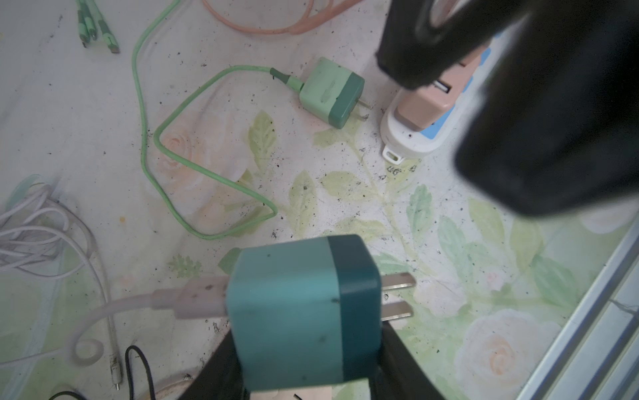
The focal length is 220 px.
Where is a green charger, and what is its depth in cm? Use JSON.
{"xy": [332, 92], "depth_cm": 19.1}
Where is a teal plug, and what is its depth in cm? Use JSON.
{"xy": [304, 312], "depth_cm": 6.4}
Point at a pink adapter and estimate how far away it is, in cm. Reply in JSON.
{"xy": [428, 100], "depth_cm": 13.6}
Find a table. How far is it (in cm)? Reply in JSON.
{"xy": [87, 114], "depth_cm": 24.3}
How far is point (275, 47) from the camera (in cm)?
22.4
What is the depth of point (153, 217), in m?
0.23
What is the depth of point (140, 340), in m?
0.23
